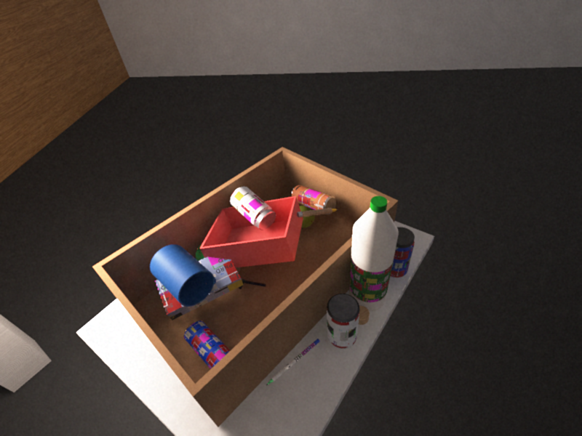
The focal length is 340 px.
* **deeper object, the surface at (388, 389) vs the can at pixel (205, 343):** The surface at (388, 389)
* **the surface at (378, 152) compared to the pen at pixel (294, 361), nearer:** The pen at pixel (294, 361)
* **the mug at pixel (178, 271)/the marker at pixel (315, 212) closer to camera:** The mug
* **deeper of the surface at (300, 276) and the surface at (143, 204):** The surface at (143, 204)
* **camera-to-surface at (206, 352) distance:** 71 cm
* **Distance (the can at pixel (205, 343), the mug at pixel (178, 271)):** 17 cm
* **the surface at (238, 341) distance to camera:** 78 cm
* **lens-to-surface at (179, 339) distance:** 79 cm
